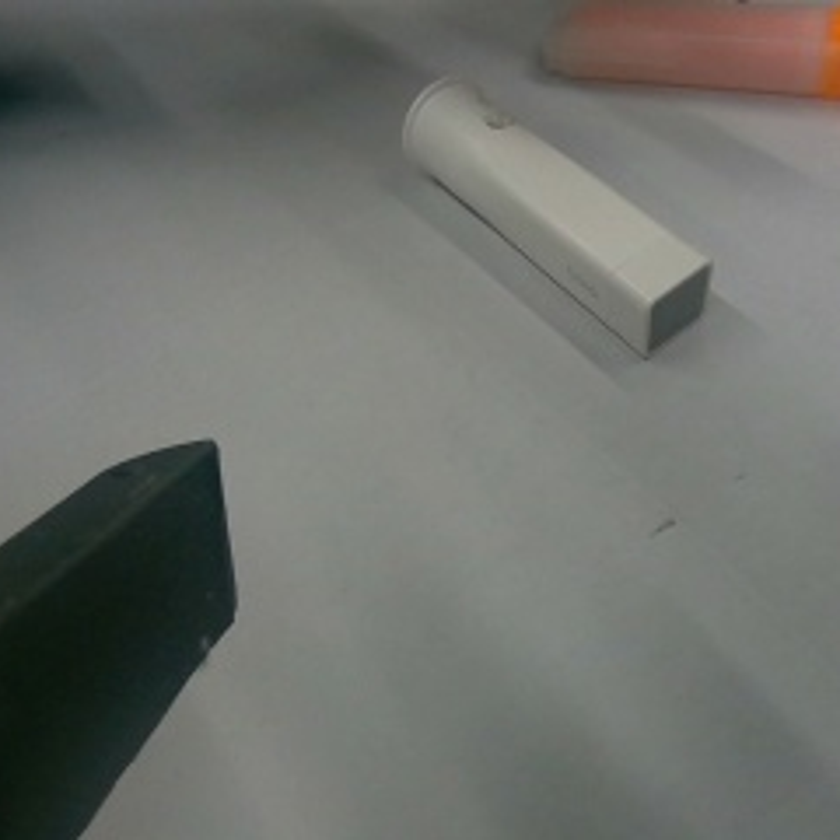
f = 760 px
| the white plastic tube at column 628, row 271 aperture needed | 2.3 centimetres. |
